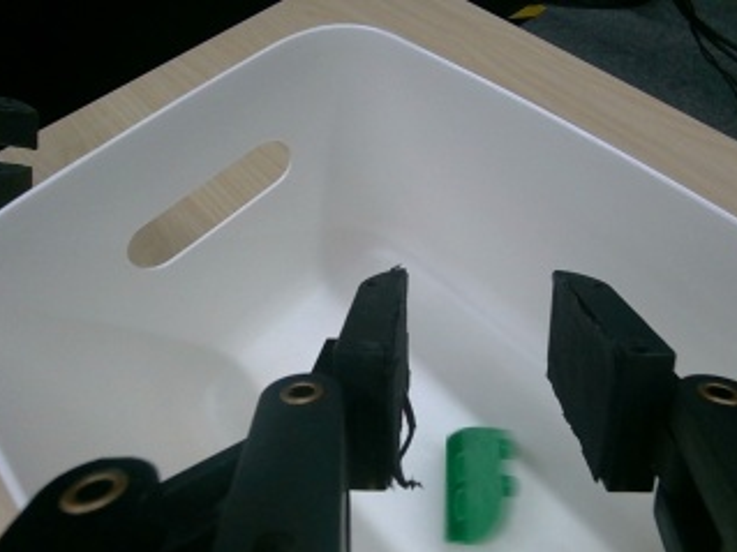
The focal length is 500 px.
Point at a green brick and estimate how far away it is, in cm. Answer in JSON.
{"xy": [477, 483], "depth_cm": 23.7}
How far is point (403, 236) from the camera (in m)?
0.305
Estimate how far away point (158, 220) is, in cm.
34.4
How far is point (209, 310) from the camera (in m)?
0.254
